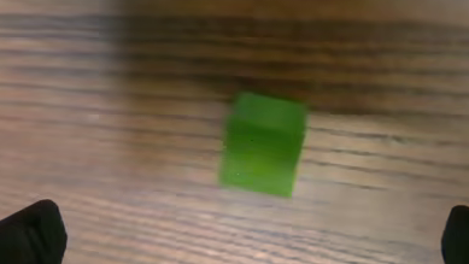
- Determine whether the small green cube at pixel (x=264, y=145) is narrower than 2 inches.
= Yep
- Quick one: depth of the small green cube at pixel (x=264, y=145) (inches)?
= 5.1
